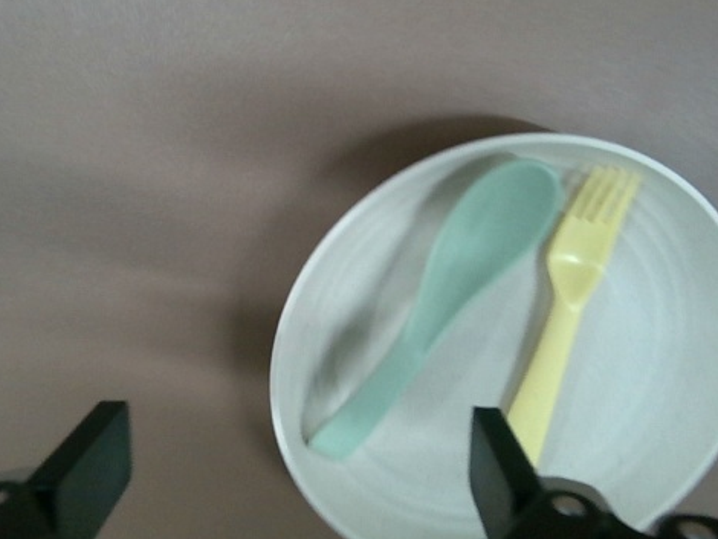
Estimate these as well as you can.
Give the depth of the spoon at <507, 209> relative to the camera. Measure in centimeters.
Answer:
Looks like 23 cm.
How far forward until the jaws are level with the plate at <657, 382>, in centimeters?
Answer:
The plate at <657, 382> is 11 cm ahead.
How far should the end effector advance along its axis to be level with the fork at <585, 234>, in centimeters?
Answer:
Roughly 8 cm.
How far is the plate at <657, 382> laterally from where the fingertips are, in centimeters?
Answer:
Around 16 cm right.
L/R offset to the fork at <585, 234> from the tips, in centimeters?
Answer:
Should be 11 cm right.
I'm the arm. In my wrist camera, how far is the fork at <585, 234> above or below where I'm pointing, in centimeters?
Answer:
Moving 5 cm up aligns it.
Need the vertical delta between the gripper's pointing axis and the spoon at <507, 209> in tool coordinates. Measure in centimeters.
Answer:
It's 6 cm up.
